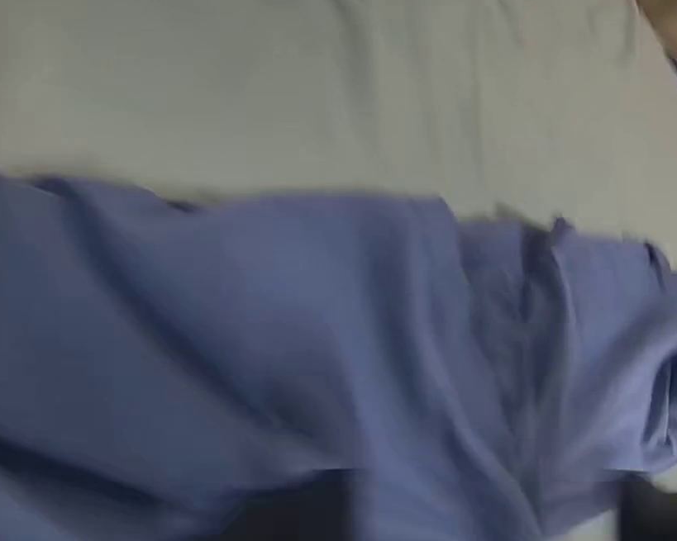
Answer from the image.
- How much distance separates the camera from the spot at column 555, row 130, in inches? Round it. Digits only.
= 12
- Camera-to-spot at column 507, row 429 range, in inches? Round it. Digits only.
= 8
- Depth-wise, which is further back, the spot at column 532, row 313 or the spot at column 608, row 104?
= spot at column 608, row 104
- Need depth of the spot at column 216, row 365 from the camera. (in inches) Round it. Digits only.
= 6
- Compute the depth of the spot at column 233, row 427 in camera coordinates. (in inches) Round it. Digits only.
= 6
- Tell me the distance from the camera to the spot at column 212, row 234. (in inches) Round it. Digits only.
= 7
